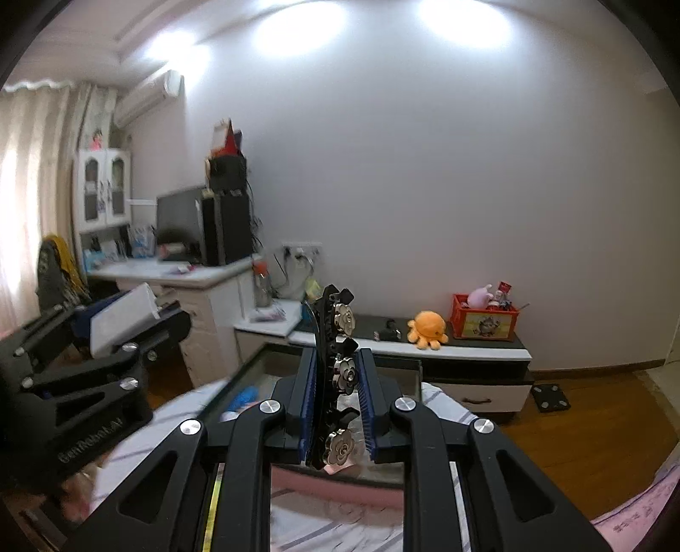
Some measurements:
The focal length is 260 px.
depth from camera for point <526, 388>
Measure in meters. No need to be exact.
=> 0.94 meters
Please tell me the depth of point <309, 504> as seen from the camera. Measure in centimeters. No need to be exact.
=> 21 centimeters
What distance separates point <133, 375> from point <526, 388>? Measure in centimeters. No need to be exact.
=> 139 centimeters
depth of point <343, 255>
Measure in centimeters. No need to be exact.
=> 139 centimeters
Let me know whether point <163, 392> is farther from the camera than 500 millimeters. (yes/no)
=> yes
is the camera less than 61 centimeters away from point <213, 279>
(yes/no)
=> no
